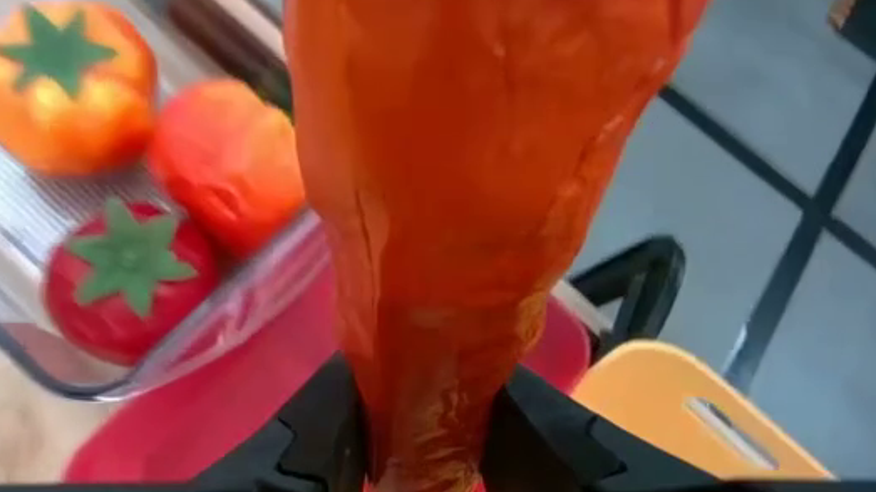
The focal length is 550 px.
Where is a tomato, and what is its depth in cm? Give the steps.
Position in the image: (129, 278)
Edges: (64, 335), (186, 221)
Apparent size = √((186 − 64)² + (335 − 221)²) = 167 px
Physical size ≈ 6.4 cm
Depth = focal length × physical size ÷ apparent size = 550 × 6.4 ÷ 167 = 21.1 cm
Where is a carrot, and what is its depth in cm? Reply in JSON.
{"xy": [479, 77], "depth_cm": 4.8}
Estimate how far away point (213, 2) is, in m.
0.300
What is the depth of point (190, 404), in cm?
25.5
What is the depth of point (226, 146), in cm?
22.2
